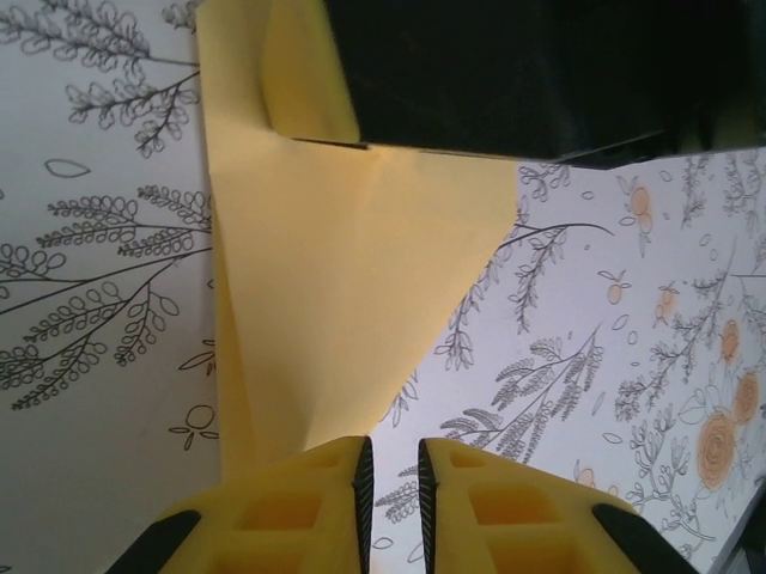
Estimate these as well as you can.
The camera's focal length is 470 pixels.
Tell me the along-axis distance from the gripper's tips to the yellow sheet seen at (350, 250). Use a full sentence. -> The axial distance from the jaws to the yellow sheet seen at (350, 250) is 4.6 centimeters.
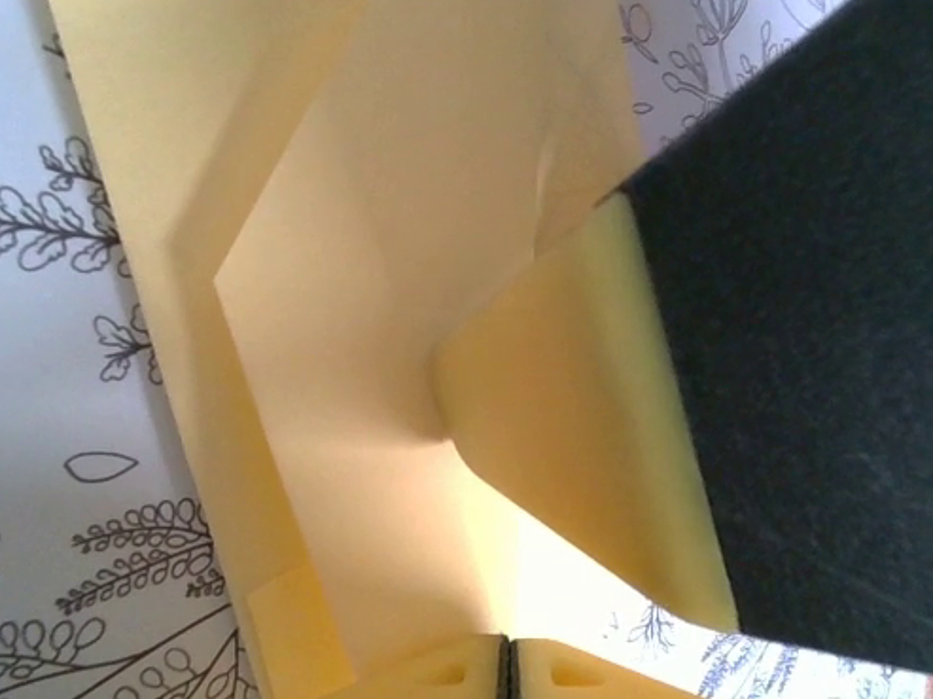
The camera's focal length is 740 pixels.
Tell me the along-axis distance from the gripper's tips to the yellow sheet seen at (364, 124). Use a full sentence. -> The axial distance from the jaws to the yellow sheet seen at (364, 124) is 3.4 centimeters.
